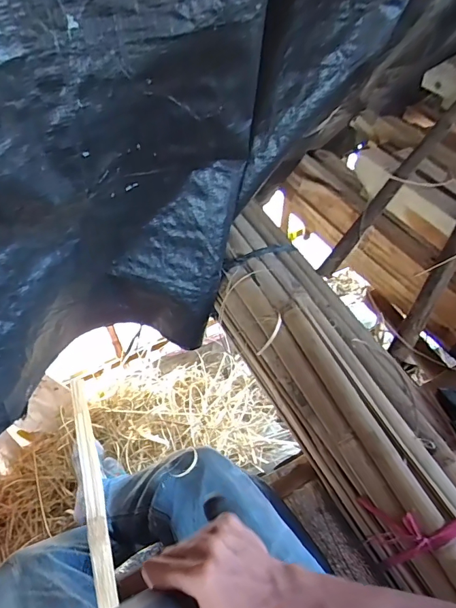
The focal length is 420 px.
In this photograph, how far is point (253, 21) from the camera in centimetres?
51.4

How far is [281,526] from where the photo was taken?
52.6 centimetres

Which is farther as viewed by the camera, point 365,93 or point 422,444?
point 365,93

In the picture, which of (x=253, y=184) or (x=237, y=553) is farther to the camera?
(x=253, y=184)

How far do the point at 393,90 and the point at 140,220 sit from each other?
716 millimetres

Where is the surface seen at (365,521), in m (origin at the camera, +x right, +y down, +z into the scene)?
(0.181, 0.289, 0.546)

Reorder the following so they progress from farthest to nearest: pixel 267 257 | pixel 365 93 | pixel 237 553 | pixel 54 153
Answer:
pixel 365 93 → pixel 267 257 → pixel 54 153 → pixel 237 553

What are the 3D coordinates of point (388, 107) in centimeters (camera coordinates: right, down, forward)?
(36.5, -44.3, 116.5)

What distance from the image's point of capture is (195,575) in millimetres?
309

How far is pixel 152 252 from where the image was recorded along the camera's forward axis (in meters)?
0.744

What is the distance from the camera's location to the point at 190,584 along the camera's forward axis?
310 mm

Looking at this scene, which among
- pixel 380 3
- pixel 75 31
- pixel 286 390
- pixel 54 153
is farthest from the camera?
pixel 286 390

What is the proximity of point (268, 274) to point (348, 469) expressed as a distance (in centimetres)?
34.5

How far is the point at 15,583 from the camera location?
443 millimetres

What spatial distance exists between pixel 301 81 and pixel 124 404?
0.858m

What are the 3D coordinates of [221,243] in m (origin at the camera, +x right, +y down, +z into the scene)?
(-0.015, -0.092, 0.717)

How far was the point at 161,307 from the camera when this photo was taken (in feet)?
2.626

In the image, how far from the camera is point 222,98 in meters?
0.570

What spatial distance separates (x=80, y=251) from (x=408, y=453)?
1.869 feet

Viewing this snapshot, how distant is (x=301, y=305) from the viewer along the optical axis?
0.714 meters

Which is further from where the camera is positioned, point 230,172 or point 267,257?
point 267,257

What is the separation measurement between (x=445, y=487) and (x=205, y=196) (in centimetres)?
52.0

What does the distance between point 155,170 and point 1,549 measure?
0.924m
